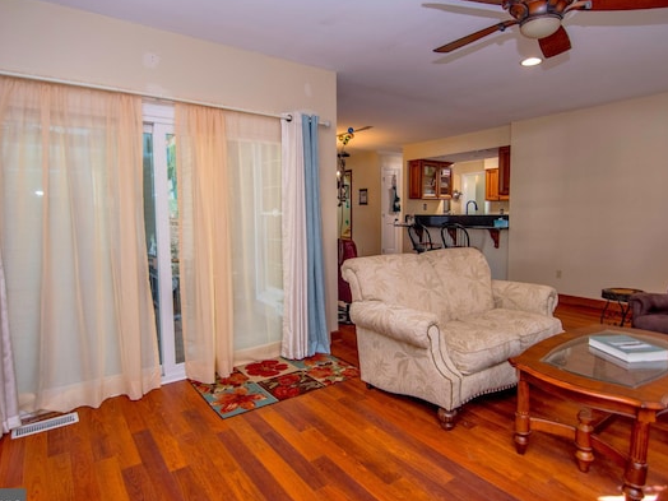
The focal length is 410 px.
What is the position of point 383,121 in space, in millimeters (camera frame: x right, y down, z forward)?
(704, -1831, 5716)

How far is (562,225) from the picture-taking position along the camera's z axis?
17.5 feet

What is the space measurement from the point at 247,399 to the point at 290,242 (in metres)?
1.24

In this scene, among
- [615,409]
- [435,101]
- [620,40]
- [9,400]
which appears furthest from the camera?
[435,101]

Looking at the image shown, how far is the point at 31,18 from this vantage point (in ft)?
7.95

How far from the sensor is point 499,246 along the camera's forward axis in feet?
20.3

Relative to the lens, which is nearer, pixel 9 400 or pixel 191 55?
pixel 9 400

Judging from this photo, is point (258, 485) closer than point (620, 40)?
Yes

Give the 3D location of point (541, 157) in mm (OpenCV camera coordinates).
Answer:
(2850, -1280, 5468)

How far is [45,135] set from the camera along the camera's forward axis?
7.87 feet

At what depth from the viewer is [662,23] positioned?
2646 mm

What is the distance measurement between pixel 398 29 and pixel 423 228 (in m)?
4.60

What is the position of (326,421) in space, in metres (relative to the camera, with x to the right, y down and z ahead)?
(-0.04, 1.01, 2.41)

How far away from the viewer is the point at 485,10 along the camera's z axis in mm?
2456

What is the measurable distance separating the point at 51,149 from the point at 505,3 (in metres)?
2.60

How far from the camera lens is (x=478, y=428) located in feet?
7.50

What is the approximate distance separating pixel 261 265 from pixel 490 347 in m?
1.85

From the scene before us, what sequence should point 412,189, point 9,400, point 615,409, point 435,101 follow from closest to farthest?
point 615,409
point 9,400
point 435,101
point 412,189

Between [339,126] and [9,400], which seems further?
[339,126]

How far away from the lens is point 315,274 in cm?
350

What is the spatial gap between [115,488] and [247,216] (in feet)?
6.37

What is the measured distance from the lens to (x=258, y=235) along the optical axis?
3.31 metres

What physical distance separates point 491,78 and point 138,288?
3.56 metres
